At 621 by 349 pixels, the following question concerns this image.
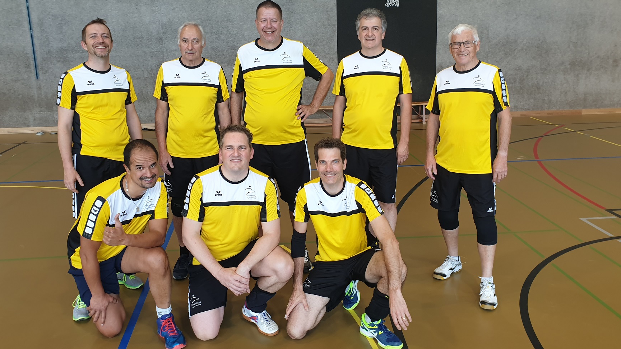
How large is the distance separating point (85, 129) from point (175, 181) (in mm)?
753

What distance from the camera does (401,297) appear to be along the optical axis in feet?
8.28

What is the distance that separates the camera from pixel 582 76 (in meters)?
11.0

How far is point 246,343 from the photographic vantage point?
2814 millimetres

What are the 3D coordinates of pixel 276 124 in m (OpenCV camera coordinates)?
(-0.26, -0.37, 3.62)

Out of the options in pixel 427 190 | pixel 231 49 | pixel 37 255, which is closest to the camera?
pixel 37 255

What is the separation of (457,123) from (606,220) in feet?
7.53

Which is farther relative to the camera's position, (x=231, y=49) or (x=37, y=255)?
(x=231, y=49)

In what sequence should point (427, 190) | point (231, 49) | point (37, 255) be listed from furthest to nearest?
point (231, 49) > point (427, 190) > point (37, 255)

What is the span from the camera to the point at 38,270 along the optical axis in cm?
376

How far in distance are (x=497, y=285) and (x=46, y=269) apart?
340 cm

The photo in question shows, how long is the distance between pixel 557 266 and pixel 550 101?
8.55 m

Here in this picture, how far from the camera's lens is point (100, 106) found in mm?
3342

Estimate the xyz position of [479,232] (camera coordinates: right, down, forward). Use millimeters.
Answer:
(1146, 396, 3325)

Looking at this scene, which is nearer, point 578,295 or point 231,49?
point 578,295

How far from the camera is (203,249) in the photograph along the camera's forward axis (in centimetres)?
286

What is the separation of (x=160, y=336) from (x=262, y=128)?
1.60m

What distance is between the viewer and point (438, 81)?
3.41m

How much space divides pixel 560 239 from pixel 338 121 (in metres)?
2.18

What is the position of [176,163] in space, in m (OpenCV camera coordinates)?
(-1.03, -0.08, 3.71)

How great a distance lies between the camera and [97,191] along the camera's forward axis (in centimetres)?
285

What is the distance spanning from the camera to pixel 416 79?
10510 mm

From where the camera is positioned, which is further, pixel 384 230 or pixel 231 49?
pixel 231 49
